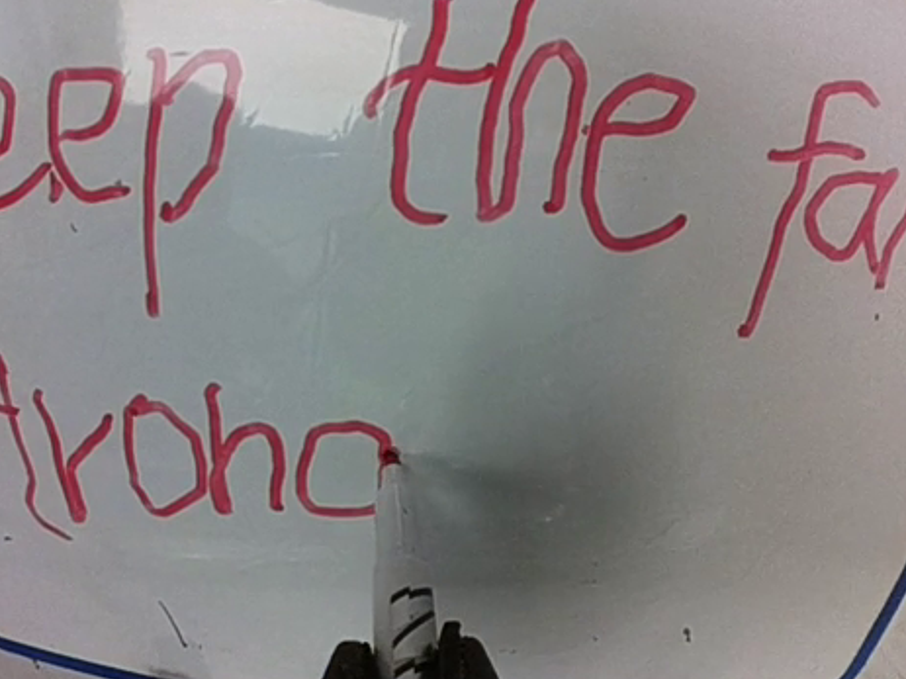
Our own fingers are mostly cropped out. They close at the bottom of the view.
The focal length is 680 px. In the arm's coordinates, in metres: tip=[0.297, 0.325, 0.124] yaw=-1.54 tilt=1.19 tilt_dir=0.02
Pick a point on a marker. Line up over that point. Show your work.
Marker: at (394, 535)
Going straight down, the gripper lands at: (418, 673)
Gap right in the picture: about -0.003 m
Gap up in the picture: about 0.027 m
Picture right, in the arm's axes = (cos(yaw), sin(yaw)) = (cos(-1.54), sin(-1.54)) = (0.031, -1.000)
Picture up, in the arm's axes = (-sin(yaw), cos(yaw)) = (1.000, 0.031)
Move = gap right * picture right + gap up * picture up = -0.003 * (0.031, -1.000) + 0.027 * (1.000, 0.031) = (0.027, 0.004) m
New position = tip + move = (0.297, 0.325) + (0.027, 0.004) = (0.324, 0.329) m
Length of the move = sqrt(0.027^2 + 0.004^2) = 0.027 m
Lined up before the move (within 0.02 m)? 0.027 >= 0.02, so no
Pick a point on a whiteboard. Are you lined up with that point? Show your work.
Whiteboard: at (615, 447)
Going straight down, the gripper lands at: (418, 673)
Gap right in the picture: about 0.044 m
Gap up in the picture: about 0.049 m
Picture right, in the arm's axes = (cos(yaw), sin(yaw)) = (cos(-1.54), sin(-1.54)) = (0.031, -1.000)
Picture up, in the arm's axes = (-sin(yaw), cos(yaw)) = (1.000, 0.031)
Move = gap right * picture right + gap up * picture up = 0.044 * (0.031, -1.000) + 0.049 * (1.000, 0.031) = (0.050, -0.042) m
New position = tip + move = (0.297, 0.325) + (0.050, -0.042) = (0.347, 0.283) m
Length of the move = sqrt(0.050^2 + (-0.042)^2) = 0.065 m
Lined up (within 0.02 m)? 0.065 >= 0.02, so no
